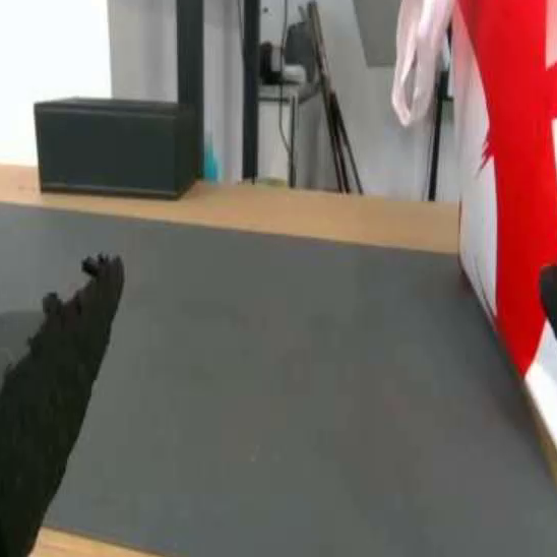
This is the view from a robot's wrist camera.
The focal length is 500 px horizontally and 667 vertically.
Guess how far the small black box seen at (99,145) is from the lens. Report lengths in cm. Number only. 67.3
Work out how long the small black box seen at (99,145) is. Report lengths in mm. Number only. 223
